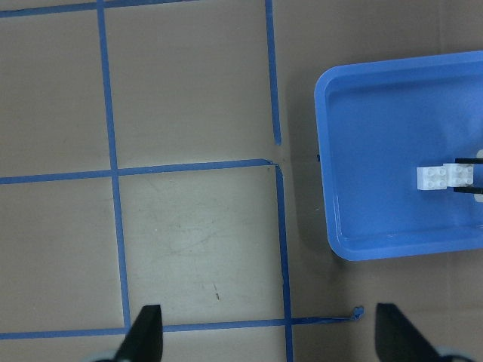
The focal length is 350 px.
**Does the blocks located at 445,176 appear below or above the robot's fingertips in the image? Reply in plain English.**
The blocks located at 445,176 appears above the robot's fingertips in the image.

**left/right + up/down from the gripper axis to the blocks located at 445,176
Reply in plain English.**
Needs 26.6 centimetres right and 3.1 centimetres up to point at the blocks located at 445,176.

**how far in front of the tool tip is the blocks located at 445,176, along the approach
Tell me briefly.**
32.4 centimetres.

